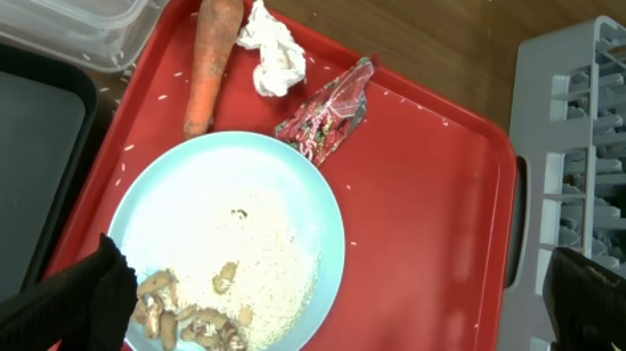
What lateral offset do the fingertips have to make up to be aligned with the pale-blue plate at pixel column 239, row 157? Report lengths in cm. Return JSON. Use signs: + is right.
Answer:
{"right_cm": -8.3}
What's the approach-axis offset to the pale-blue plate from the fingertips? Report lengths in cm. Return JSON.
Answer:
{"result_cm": 23.5}
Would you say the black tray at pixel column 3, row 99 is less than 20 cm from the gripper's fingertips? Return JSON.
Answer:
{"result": false}
